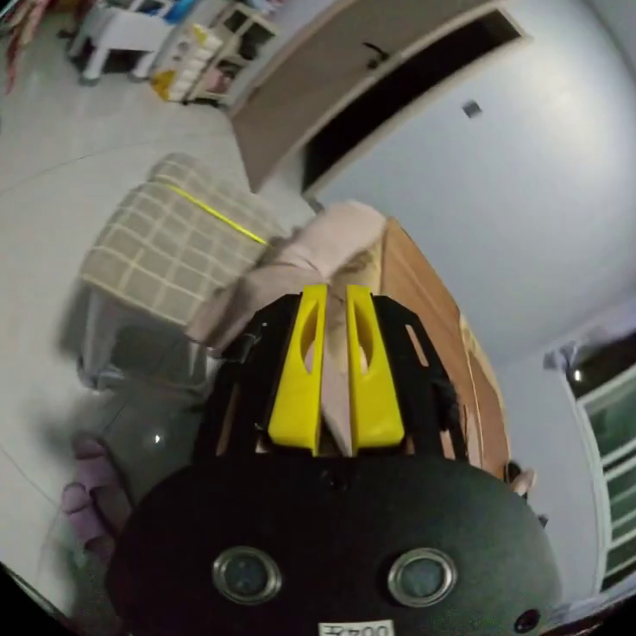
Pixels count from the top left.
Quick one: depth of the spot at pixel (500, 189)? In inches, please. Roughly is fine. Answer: approximately 60 inches
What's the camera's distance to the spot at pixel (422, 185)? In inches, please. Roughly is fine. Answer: approximately 70 inches
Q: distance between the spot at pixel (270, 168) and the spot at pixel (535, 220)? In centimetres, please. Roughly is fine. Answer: approximately 234 centimetres
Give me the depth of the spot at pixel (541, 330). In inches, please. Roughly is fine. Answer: approximately 86 inches
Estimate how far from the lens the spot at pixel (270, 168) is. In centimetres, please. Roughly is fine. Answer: approximately 151 centimetres
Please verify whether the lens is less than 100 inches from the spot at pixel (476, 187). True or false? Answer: true
